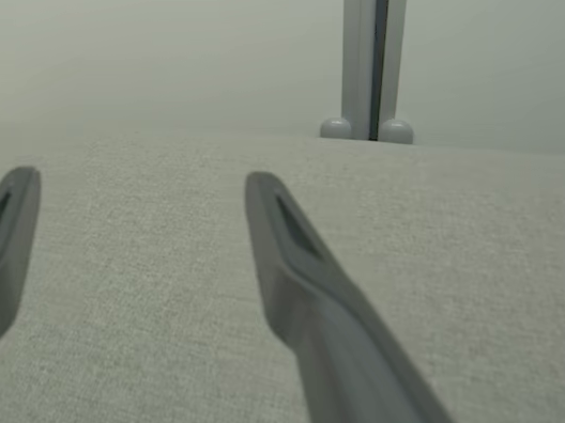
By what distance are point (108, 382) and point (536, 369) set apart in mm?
171

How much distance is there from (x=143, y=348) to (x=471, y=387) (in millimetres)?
132

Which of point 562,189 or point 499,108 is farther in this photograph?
point 499,108

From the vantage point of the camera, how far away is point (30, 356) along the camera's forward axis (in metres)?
0.229

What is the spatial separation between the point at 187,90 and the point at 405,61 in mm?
277

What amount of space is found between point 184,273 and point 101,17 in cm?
53.5

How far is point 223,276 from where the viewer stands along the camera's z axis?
275mm

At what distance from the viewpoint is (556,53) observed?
1.990 ft

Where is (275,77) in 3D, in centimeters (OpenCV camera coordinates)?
(-0.9, -17.3, 68.0)

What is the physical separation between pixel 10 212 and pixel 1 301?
0.056 ft

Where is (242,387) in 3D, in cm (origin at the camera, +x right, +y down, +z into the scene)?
(-1.7, 7.1, 22.3)

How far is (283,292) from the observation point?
0.285 feet

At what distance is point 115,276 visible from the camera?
0.896 feet

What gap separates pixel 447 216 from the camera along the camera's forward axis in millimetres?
322

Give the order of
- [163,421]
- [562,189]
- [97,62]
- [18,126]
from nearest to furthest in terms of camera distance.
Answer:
[163,421]
[562,189]
[18,126]
[97,62]

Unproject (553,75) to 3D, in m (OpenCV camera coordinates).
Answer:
(0.281, -0.147, 0.621)

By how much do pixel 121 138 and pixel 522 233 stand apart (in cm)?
29.2

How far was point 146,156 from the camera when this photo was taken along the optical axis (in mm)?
396

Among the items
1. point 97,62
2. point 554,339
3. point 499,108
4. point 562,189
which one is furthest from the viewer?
point 97,62

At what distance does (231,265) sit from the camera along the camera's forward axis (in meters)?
0.281

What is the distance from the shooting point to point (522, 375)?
0.770 ft

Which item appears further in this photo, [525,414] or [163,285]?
[163,285]

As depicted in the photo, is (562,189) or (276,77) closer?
(562,189)
